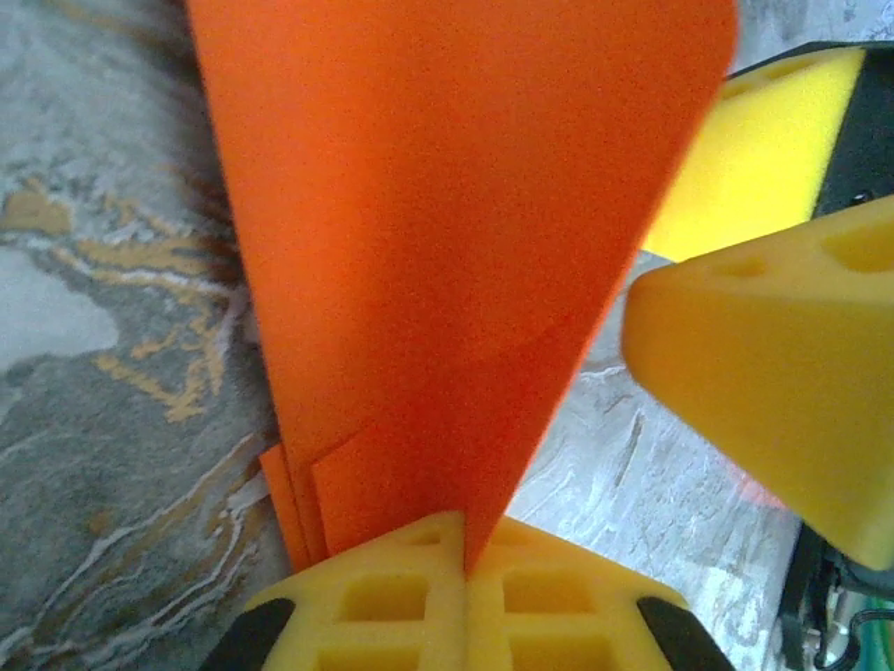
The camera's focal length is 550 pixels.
Operator: Which way should you move, and how far in each direction, so you point directly at the paper at x=447, y=238?
Robot: To face the paper at x=447, y=238 head-on, the hand should translate 0.1 in to the left and 2.0 in up.
Operator: Give me the depth of the paper at x=447, y=238.
Robot: The paper at x=447, y=238 lies at roughly 3.0 in from the camera.
